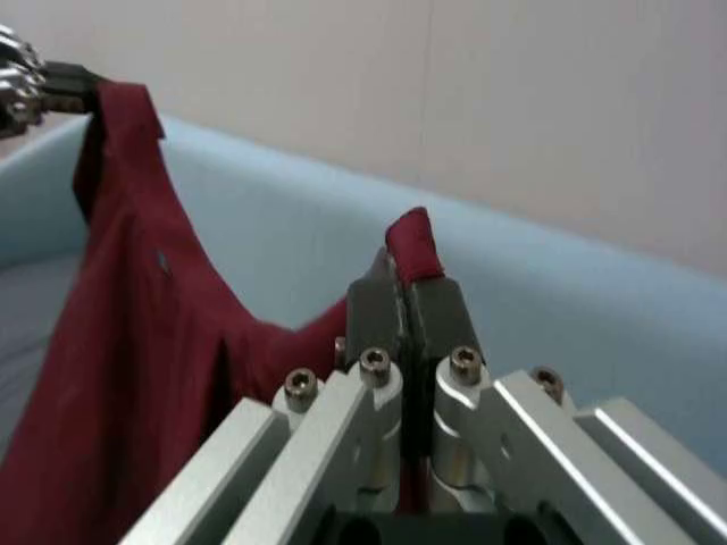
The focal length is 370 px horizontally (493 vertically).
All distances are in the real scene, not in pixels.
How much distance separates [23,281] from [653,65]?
1.473 metres

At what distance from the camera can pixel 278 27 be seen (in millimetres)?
830

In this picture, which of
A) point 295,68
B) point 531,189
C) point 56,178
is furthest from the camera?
point 56,178

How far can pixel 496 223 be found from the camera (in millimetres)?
594

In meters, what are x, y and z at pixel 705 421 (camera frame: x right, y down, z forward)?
(0.394, 0.124, 0.413)

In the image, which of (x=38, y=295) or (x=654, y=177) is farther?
(x=38, y=295)

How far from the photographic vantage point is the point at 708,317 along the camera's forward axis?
16.88 inches

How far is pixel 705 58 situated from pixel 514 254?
0.936 feet

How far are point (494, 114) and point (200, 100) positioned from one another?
833mm

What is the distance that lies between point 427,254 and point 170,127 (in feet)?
3.808

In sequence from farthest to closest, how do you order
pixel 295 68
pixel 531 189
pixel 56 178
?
1. pixel 56 178
2. pixel 295 68
3. pixel 531 189

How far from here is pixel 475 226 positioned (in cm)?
59.3

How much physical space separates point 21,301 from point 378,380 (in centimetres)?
125.0

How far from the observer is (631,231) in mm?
535

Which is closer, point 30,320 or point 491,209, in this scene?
point 491,209

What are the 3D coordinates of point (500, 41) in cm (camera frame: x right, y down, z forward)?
(22.4, -27.9, 58.0)

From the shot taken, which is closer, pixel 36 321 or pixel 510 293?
pixel 510 293

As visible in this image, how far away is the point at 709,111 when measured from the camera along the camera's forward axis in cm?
46.1

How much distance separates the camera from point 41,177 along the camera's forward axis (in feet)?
3.658

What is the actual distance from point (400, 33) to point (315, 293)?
0.403 metres

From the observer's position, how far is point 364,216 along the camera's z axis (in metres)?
0.665

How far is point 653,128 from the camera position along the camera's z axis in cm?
49.6

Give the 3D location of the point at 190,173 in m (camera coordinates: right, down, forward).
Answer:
(-0.433, -0.197, 0.938)
